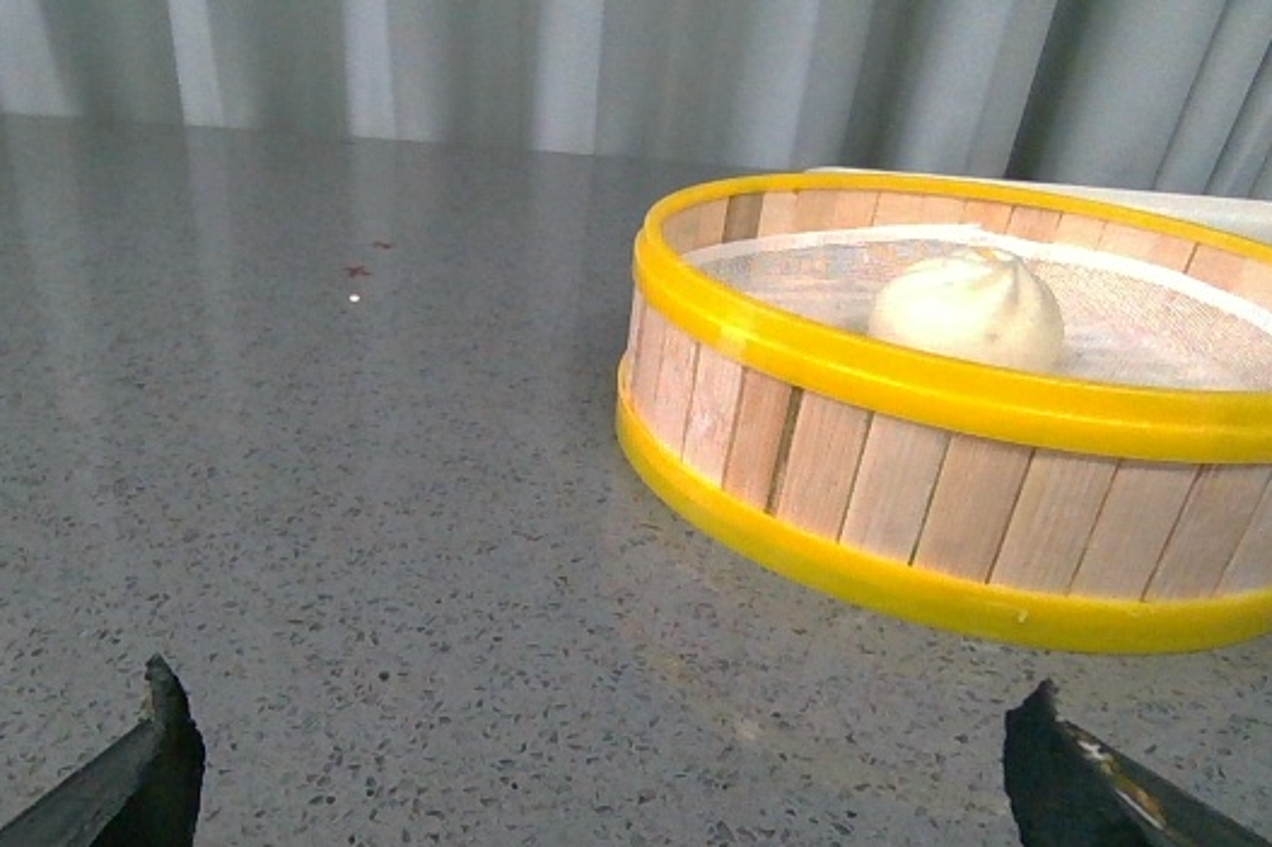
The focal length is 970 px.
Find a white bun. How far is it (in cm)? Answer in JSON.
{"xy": [969, 310], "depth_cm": 28.4}
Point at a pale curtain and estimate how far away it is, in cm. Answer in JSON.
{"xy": [464, 42], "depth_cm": 73.6}
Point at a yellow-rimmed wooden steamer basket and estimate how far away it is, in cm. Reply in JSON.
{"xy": [896, 476], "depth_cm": 22.7}
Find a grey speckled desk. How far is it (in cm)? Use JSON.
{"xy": [223, 425], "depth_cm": 31.6}
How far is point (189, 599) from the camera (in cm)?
23.5
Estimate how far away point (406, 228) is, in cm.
54.3
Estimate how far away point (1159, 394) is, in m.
0.20
